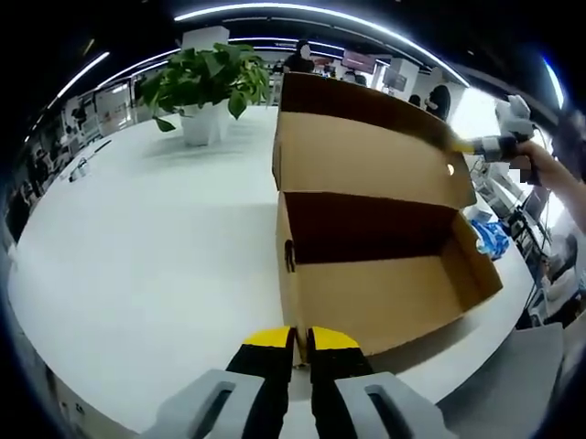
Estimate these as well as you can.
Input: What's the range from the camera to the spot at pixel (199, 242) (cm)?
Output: approx. 23.7 cm
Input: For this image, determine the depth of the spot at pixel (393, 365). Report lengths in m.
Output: approx. 0.167 m
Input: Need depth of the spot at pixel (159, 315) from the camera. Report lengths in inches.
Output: approx. 6.4 in
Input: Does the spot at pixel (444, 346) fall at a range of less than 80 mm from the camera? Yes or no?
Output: no
